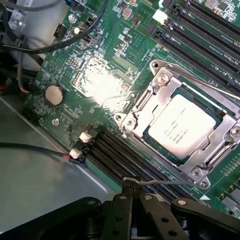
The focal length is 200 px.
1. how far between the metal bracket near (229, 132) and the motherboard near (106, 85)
11 centimeters
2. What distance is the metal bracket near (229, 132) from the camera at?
15 centimeters
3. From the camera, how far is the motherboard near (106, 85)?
18 centimeters
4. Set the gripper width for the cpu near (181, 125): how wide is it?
4 centimeters
